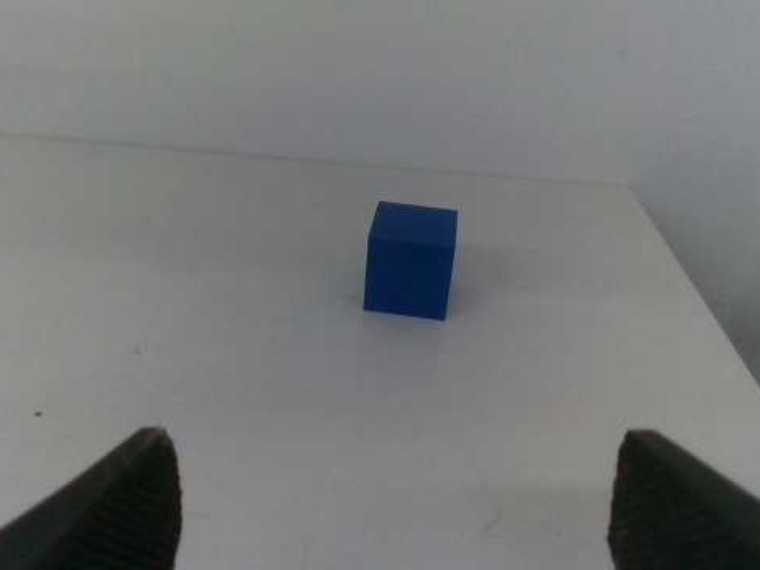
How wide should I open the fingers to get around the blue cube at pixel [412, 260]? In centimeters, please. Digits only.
5
